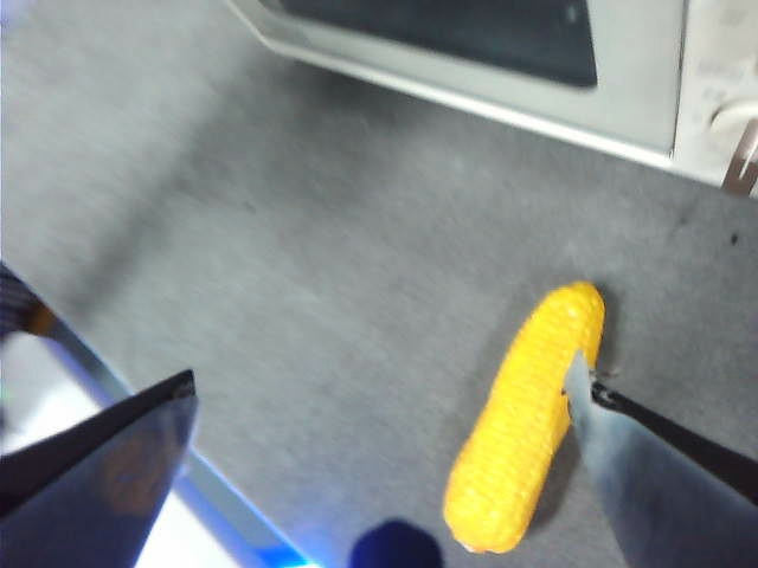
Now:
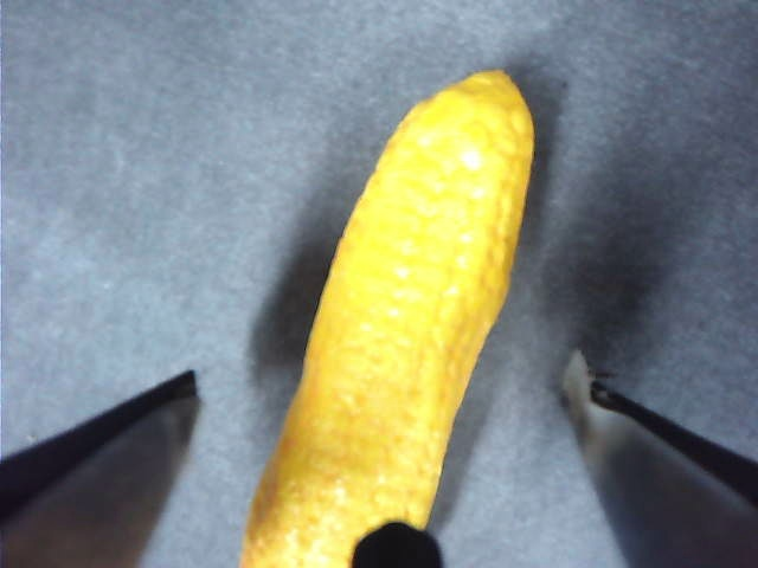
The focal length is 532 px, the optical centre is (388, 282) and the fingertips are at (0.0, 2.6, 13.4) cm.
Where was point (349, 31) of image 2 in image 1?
[524, 264]
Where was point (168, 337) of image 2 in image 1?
[416, 395]
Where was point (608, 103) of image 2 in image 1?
[646, 302]
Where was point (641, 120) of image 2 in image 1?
[663, 310]
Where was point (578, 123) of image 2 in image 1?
[631, 309]
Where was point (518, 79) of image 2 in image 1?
[600, 287]
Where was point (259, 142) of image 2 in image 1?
[473, 306]
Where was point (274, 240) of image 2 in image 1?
[475, 349]
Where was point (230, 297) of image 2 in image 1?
[449, 377]
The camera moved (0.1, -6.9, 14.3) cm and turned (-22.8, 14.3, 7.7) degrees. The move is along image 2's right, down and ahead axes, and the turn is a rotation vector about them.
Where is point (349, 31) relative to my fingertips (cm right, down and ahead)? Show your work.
In image 1: (524, 264)
Lens distortion: small, but the point shifts too little to triangulate reliably
Estimated depth ≈ 13.0 cm
Right of the camera = (x - centre x) * depth / focal length = (349 - 388) * 13.0 / 532 = -1.0 cm
Down from the camera = (y - centre y) * depth / focal length = (31 - 282) * 13.0 / 532 = -6.1 cm
From the fingertips = (right, down, depth) - fingertips = (-1.0, -6.1, 13.0) - (0.0, 2.6, 13.4) = (-1.0, -8.7, -0.4) cm
Would closing now pinch that exact spot? no
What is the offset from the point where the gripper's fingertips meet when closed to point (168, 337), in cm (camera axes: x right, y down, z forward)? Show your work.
In image 1: (416, 395)
Lens distortion: small
With the camera's turn undone = (416, 395) rotated by (22.8, -14.3, -7.7) degrees = (281, 184)
Shift in y = 184 - 337 = -153 px
Pixels from centre = 184 - 282 = -98 px
Depth = (focal length * move down - pixels from centre * move ahead) / shift = (532 * (-6.9) - (-98) * 14.3) / (-153) = (-3670.8 - (-1401.4)) / (-153) = -2269.4 / (-153) = 14.8 cm
Right of the camera = (x - centre x) * depth / focal length = (168 - 388) * 14.8 / 532 = -6.1 cm
Down from the camera = (y - centre y) * depth / focal length = (337 - 282) * 14.8 / 532 = 1.5 cm
From the fingertips = (right, down, depth) - fingertips = (-6.1, 1.5, 14.8) - (0.0, 2.6, 13.4) = (-6.1, -1.1, 1.4) cm
Would closing now pinch that exact spot? no
